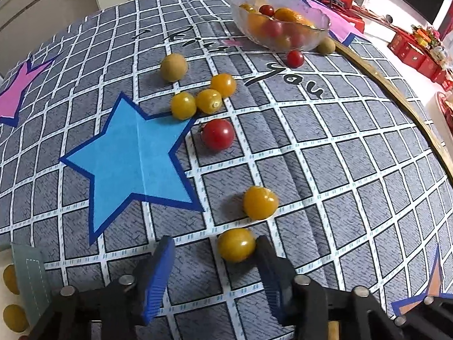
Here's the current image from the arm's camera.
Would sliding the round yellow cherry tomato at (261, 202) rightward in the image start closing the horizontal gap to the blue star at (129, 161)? no
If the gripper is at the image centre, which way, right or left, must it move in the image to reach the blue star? left
